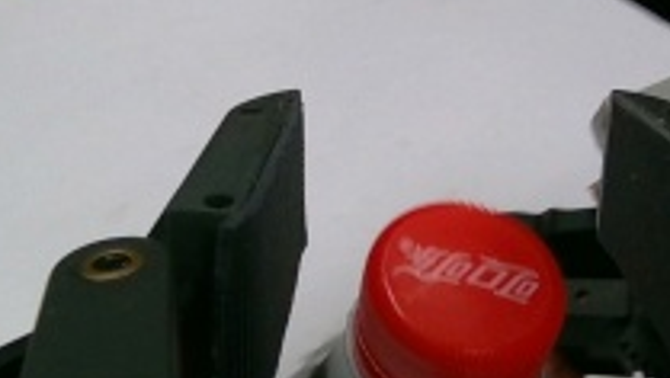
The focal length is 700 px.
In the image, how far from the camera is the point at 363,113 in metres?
0.409

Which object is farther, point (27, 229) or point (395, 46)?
point (395, 46)

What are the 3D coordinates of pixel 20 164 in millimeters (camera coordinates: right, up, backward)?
(-158, 13, -370)

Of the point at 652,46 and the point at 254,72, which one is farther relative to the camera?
the point at 652,46

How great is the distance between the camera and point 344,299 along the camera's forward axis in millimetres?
330

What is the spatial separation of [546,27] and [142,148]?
0.934 feet

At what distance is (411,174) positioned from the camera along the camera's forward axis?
0.381m

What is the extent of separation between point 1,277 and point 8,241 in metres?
0.019

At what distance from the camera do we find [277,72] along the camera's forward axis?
427mm

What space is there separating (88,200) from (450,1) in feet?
0.917

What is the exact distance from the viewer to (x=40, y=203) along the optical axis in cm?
35.5

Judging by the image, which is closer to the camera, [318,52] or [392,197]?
[392,197]

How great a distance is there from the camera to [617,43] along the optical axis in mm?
473

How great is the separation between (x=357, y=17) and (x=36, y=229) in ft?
0.782

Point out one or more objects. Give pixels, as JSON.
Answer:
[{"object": "red cap", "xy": [456, 312]}]

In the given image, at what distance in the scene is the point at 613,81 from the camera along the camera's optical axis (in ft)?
1.458

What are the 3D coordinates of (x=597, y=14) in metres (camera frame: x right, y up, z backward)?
(0.196, 0.130, -0.494)

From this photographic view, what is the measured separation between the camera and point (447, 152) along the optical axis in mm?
394
